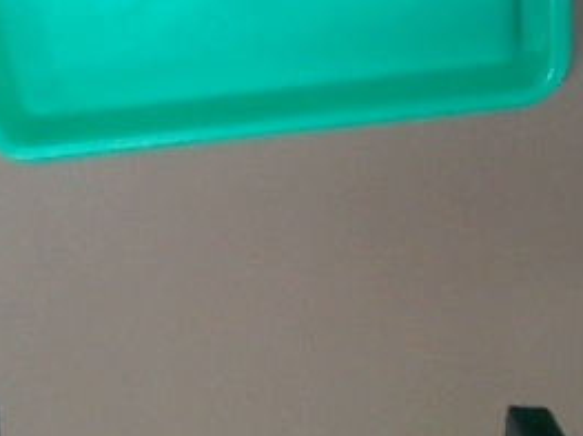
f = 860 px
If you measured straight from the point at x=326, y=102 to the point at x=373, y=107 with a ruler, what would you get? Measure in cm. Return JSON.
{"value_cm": 2.7}
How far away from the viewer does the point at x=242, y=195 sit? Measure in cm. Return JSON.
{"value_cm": 53.3}
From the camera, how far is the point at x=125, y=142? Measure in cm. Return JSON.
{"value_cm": 49.3}
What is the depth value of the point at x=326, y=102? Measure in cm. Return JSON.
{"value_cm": 49.0}
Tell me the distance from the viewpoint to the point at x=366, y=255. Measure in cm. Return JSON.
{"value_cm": 55.4}
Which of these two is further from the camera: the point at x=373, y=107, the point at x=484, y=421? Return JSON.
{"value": "point at x=484, y=421"}
